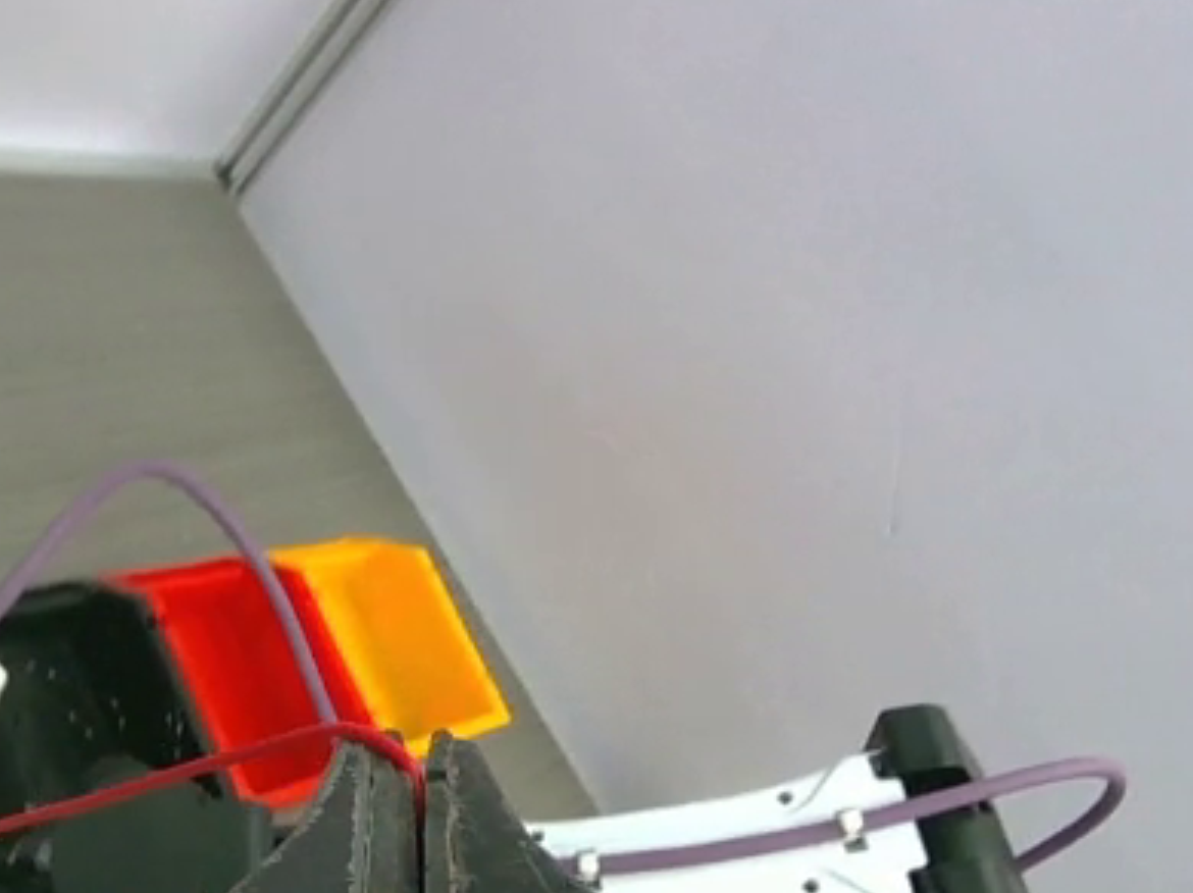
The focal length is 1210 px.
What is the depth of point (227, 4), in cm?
92.5
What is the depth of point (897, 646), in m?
0.855
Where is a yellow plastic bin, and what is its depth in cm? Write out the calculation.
Position in the image: (383, 594)
Edge pixels: (341, 538), (464, 736)
Size in pixels = √((464 − 341)² + (736 − 538)²) = 233 px
Physical size ≈ 16.7 cm
Depth = focal length × physical size ÷ size in pixels = 1210 × 16.7 ÷ 233 = 86.7 cm
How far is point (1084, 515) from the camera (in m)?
0.764
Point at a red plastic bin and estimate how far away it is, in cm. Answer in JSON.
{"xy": [212, 607], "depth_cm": 80.0}
